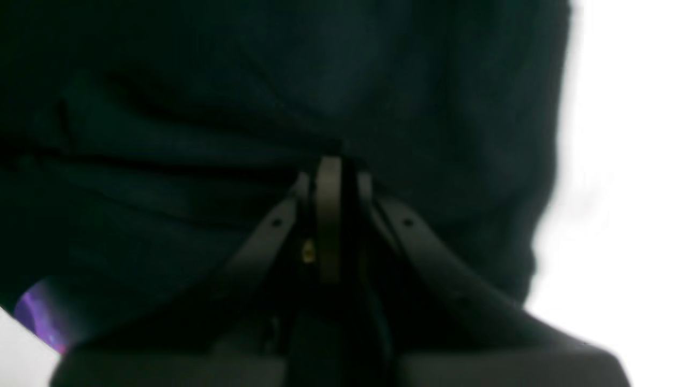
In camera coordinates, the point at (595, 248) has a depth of 165mm.
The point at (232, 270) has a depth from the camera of 65mm.
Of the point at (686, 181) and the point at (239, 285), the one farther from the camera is the point at (686, 181).
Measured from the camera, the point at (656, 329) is 163mm away.
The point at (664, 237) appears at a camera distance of 163mm.
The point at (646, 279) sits 164mm from the camera.
